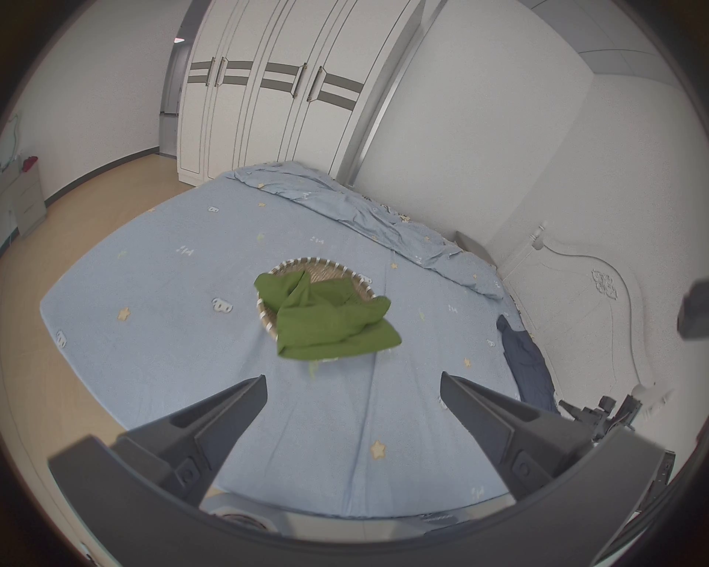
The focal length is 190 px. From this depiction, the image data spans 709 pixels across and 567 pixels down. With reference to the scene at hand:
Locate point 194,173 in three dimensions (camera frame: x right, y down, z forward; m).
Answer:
(-1.476, -1.024, 1.289)

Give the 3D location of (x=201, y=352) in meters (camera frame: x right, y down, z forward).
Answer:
(-0.296, 0.132, 0.297)

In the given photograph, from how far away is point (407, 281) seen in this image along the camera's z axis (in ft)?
2.433

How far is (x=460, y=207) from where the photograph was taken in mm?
1630

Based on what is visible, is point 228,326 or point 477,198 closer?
point 228,326

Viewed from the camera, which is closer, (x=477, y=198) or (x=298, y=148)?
(x=298, y=148)

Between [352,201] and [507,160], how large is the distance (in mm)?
1593

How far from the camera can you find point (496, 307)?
37.23 inches

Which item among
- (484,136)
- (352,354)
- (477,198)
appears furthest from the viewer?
(477,198)

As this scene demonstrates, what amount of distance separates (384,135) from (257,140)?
1.026 meters

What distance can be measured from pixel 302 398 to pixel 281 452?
0.350 feet

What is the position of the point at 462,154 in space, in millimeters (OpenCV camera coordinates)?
(944, -1132, 1337)

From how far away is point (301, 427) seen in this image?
28.7cm

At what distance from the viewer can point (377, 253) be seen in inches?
31.41

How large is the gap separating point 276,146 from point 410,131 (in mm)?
1087

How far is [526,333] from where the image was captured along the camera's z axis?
2.943 feet

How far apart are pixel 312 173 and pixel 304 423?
116.3cm

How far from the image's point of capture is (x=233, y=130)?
41.16 inches

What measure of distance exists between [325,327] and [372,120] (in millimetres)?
1749

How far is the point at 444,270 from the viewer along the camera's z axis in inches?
35.77

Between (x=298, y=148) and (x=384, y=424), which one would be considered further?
(x=298, y=148)

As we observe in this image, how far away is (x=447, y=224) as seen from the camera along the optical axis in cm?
176.0

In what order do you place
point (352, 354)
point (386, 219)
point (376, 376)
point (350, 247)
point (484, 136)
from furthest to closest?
point (484, 136) > point (386, 219) > point (350, 247) > point (376, 376) > point (352, 354)
